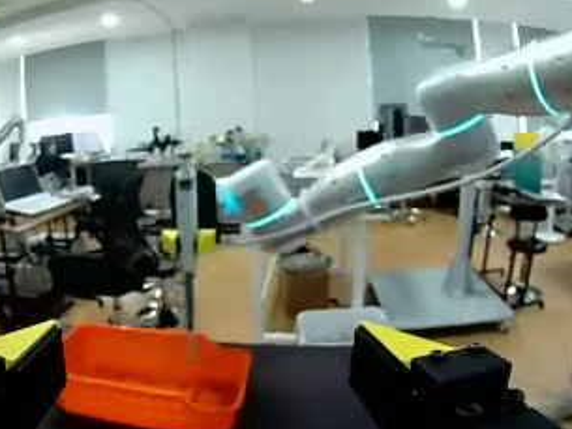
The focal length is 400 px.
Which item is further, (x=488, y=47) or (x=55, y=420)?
(x=488, y=47)

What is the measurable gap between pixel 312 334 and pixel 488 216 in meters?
1.89

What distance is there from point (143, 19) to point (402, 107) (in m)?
3.59

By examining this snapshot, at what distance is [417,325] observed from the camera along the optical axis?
2.03 metres

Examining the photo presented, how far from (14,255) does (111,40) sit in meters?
3.83

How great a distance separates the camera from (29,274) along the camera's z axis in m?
2.22

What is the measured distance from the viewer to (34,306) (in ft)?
7.27

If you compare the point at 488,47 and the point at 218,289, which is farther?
the point at 488,47

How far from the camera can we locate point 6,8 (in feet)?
9.92

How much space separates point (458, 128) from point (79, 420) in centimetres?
72.4

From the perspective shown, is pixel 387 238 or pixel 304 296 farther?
pixel 387 238

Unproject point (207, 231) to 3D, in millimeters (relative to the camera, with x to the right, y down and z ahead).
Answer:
(-100, 22, 502)

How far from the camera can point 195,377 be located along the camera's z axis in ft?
1.97

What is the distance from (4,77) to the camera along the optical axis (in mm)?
4902

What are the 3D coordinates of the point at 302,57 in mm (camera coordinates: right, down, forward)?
(278, -2045, 4952)

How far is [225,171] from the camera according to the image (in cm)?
387.6

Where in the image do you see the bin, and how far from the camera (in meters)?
(150, 377), 0.604 meters

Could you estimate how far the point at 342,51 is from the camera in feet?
16.32
